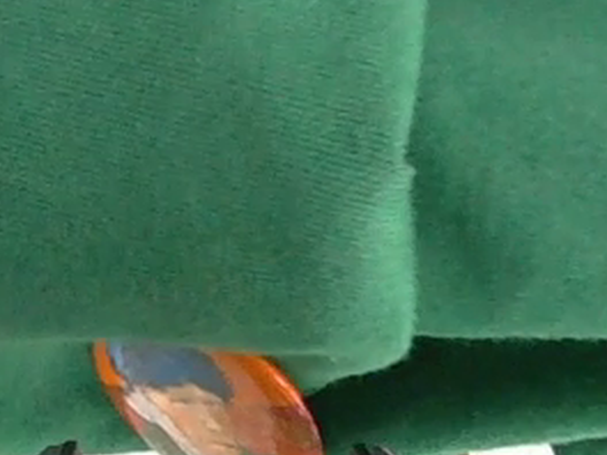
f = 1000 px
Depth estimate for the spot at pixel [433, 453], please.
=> 14.5 cm
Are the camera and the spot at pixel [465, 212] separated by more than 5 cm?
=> yes
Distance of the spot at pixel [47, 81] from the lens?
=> 11.0 cm
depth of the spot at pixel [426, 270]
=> 11.7 cm
